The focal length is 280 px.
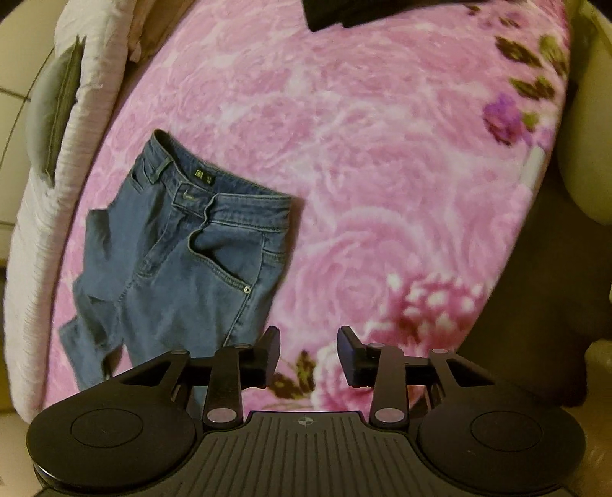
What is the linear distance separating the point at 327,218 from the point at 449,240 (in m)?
0.125

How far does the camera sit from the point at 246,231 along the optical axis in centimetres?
31.5

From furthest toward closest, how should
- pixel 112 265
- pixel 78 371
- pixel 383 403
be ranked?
pixel 78 371 → pixel 112 265 → pixel 383 403

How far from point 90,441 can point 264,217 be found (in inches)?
11.05

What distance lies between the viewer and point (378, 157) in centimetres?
27.5

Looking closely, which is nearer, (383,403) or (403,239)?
(383,403)

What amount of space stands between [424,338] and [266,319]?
168mm

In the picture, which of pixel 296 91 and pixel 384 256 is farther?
pixel 296 91

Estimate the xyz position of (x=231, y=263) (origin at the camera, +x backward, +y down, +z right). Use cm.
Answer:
(-32.5, -0.4, -8.8)

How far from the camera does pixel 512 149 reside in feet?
0.715

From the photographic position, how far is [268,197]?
30.5 cm

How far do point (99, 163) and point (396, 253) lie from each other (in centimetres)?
70.2

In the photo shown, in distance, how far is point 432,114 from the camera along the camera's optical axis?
0.826 ft

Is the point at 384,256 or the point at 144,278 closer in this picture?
the point at 384,256

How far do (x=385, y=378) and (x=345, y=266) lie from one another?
0.207 meters

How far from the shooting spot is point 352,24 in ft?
0.966

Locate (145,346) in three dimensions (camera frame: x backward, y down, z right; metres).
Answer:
(-0.374, 0.123, -0.247)

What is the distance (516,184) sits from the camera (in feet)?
0.715

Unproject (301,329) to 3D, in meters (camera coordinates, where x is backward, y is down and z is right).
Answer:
(-0.292, 0.066, -0.006)

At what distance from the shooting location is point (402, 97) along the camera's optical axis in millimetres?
266

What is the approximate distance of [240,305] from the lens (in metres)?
0.316

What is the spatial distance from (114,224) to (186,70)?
0.338m

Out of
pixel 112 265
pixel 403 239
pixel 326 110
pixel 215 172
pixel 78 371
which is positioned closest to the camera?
pixel 403 239
